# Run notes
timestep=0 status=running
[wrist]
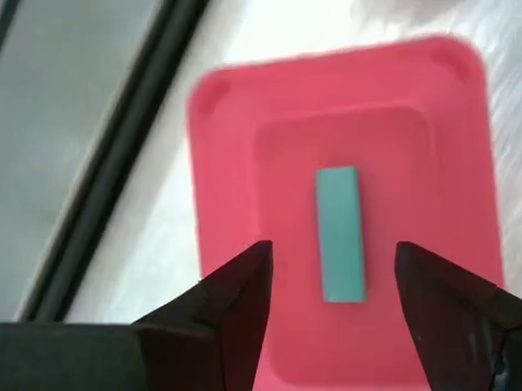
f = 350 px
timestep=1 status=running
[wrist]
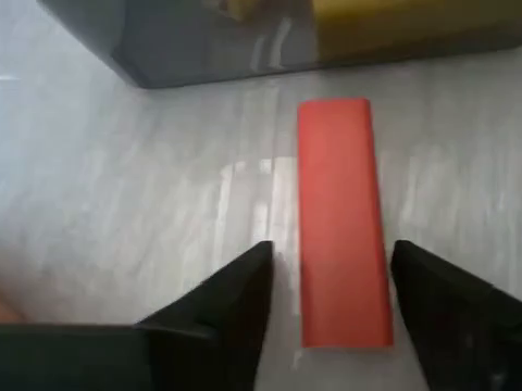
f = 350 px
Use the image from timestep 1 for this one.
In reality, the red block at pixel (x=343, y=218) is 2.2 centimeters wide.
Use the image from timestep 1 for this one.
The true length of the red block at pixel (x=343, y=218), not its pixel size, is 7.0 centimeters.
